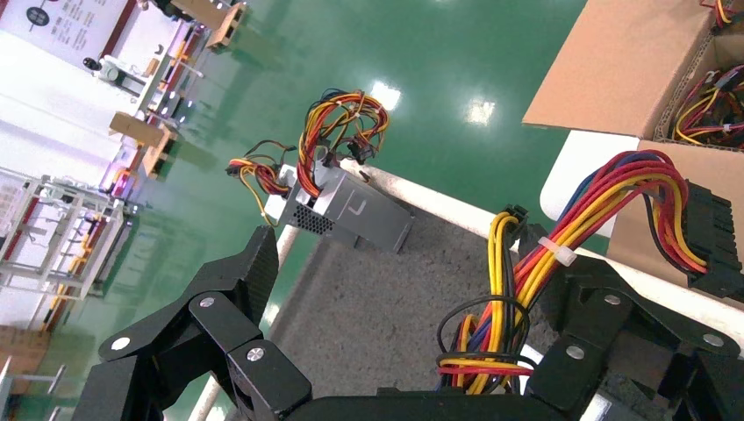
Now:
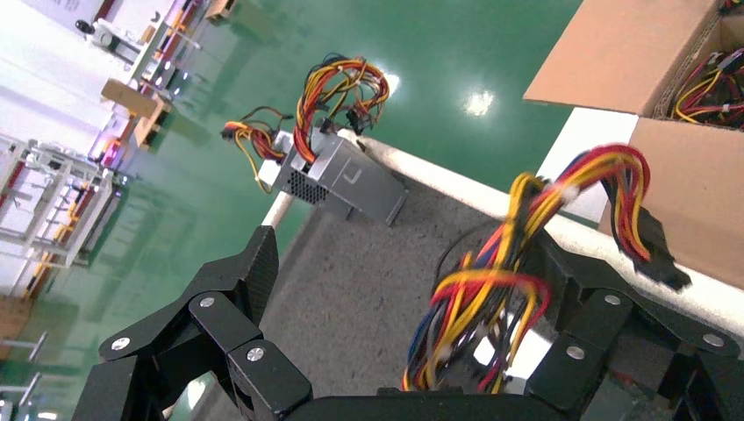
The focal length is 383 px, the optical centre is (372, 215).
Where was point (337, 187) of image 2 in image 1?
[342, 219]
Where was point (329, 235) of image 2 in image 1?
[338, 263]
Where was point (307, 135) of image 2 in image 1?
[310, 170]
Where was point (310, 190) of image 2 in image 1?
[316, 222]
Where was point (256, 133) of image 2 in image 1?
[260, 169]
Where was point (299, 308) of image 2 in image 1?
[312, 338]
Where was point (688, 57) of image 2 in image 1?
[684, 77]
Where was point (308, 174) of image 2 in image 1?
[313, 208]
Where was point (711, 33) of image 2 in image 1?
[705, 53]
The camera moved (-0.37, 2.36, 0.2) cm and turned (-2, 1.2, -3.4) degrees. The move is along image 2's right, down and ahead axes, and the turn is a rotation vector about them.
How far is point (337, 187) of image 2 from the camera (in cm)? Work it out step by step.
In image 1: (342, 219)
Lens distortion: small
With the camera's turn undone = (342, 219) rotated by (2, -1.2, 3.4) degrees = (334, 204)
Disparity in y = 204 - 187 = 17 px
Pixels from centre = 204 - 215 = -11 px
Depth = (focal length · move down - pixels from centre · move ahead) / disparity = (383 · 2.36 - (-11) · 0.2) / 17 = (903.88 - (-2.2)) / 17 = 906.08 / 17 = 53.3 cm
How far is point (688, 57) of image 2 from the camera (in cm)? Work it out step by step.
In image 1: (684, 77)
Lens distortion: small
With the camera's turn undone = (684, 77) rotated by (2, -1.2, 3.4) degrees = (683, 83)
Disparity in y = 83 - 57 = 26 px
Pixels from centre = 83 - 215 = -132 px
Depth = (focal length · move down - pixels from centre · move ahead) / disparity = (383 · 2.36 - (-132) · 0.2) / 26 = (903.88 - (-26.4)) / 26 = 930.28 / 26 = 35.8 cm
